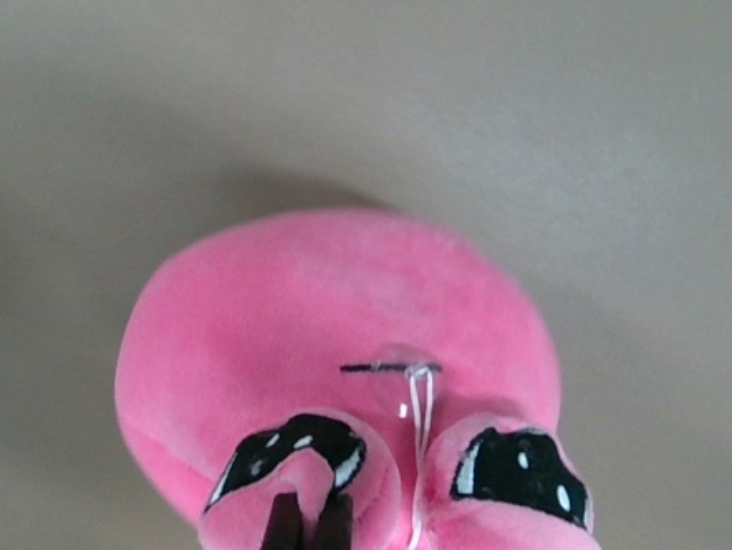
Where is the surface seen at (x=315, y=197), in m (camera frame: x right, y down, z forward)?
(-0.032, -0.048, 0.404)

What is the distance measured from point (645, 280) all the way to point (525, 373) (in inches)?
7.05

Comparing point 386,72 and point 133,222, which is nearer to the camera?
point 386,72

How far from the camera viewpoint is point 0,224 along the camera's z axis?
0.420m

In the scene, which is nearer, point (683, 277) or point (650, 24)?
point (650, 24)

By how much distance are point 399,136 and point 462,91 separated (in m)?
0.045

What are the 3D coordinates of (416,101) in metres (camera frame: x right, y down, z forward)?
(0.030, -0.104, 0.389)

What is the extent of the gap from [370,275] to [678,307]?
0.792 feet

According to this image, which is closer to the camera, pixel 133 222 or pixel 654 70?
pixel 654 70

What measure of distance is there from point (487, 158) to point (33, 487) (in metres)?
0.392

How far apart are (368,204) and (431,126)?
6.0 cm

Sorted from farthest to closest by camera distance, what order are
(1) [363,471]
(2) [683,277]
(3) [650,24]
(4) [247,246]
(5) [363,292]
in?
(2) [683,277], (3) [650,24], (4) [247,246], (5) [363,292], (1) [363,471]

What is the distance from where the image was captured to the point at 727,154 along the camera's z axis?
1.258 ft

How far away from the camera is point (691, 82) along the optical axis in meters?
0.377

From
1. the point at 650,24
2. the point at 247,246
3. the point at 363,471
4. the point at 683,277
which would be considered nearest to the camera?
the point at 363,471

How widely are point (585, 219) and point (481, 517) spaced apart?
274mm

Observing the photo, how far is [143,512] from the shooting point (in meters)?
0.452

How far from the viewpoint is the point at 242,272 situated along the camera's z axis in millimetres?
288

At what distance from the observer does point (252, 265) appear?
29.1 centimetres

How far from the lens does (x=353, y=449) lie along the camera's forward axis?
0.162 metres

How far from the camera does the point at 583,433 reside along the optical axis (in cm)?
42.0

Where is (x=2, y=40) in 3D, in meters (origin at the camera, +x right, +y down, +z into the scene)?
(-0.227, -0.146, 0.398)

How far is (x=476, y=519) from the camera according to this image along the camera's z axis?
0.161m
